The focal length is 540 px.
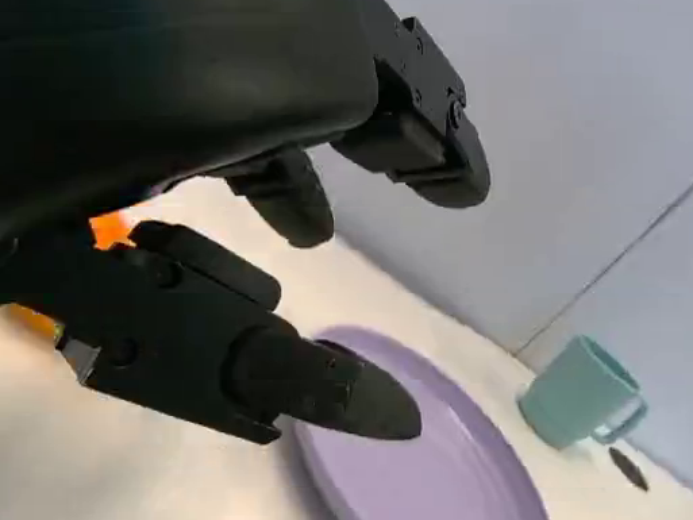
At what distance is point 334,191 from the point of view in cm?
61.3

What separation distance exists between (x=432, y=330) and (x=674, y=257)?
29.1 centimetres

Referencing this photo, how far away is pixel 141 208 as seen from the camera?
392mm

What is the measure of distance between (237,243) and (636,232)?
1.430 ft

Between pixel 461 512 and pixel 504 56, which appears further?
pixel 504 56

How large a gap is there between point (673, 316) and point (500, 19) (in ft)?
1.318

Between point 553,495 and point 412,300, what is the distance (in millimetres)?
251

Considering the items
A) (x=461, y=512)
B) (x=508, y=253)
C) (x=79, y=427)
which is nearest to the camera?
(x=79, y=427)

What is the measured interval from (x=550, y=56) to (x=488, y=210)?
0.173 meters

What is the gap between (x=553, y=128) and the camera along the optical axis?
545 millimetres

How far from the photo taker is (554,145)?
0.552 meters

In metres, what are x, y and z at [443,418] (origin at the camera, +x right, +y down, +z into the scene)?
(0.075, 0.122, 0.406)

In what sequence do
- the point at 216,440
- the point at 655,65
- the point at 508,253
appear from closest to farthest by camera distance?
1. the point at 216,440
2. the point at 655,65
3. the point at 508,253

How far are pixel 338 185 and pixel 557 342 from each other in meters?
0.333

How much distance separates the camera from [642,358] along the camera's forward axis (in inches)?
25.11

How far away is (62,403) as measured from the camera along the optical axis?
0.753 feet

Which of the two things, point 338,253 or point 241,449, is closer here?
point 241,449

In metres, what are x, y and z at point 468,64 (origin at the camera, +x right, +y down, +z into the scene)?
(0.124, -0.201, 0.533)

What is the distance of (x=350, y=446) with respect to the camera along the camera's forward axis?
321 millimetres

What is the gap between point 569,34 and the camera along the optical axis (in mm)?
506

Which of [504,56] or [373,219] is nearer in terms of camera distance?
[504,56]

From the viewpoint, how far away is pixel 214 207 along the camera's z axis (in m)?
0.474

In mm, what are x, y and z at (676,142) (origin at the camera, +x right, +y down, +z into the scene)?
(345, -124, 529)
